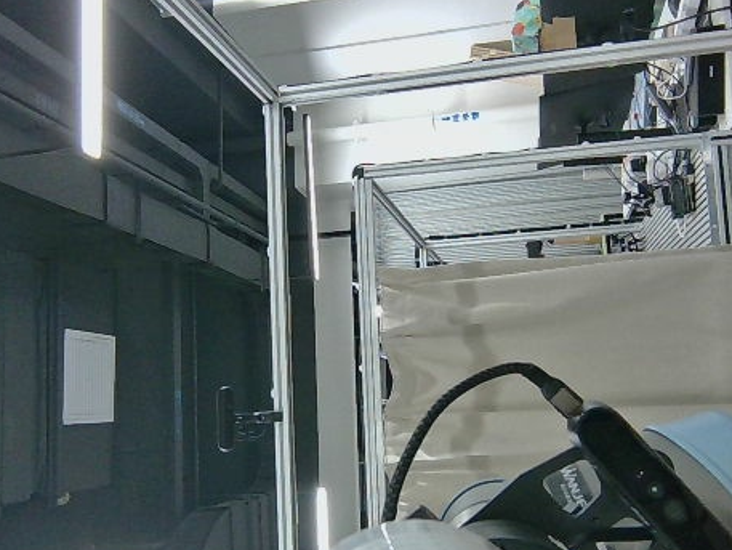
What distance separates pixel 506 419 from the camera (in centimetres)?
190.8

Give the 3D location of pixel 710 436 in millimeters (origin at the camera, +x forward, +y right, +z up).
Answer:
(414, 196, -92)

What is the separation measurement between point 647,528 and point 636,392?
1603mm

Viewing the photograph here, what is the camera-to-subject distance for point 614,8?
2.135 metres

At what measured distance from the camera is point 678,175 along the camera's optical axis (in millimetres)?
2131

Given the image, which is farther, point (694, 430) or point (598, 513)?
point (694, 430)

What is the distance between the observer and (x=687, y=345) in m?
1.804

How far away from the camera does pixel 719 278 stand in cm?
179.2

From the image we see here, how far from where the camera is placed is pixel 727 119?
1.921m

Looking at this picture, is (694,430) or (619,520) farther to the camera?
(694,430)

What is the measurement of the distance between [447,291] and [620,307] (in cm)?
44.3

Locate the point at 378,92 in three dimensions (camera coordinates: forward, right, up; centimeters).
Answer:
(148.8, 2.6, 36.1)

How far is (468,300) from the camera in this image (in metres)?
1.964

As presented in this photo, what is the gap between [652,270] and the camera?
183.7 centimetres

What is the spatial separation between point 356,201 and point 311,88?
0.665m

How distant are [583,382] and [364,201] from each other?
0.790m

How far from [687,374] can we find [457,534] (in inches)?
67.71

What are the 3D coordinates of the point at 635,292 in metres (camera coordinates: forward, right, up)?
(1.847, 0.675, -0.044)

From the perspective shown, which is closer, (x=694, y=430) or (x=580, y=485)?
(x=580, y=485)

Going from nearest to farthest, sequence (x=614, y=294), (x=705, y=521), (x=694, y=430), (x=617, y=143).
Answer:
(x=705, y=521), (x=694, y=430), (x=614, y=294), (x=617, y=143)

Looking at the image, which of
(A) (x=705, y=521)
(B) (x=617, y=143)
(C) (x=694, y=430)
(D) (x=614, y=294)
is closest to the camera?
(A) (x=705, y=521)

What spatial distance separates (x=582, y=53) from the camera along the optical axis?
1385 mm

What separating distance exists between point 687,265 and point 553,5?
843 mm
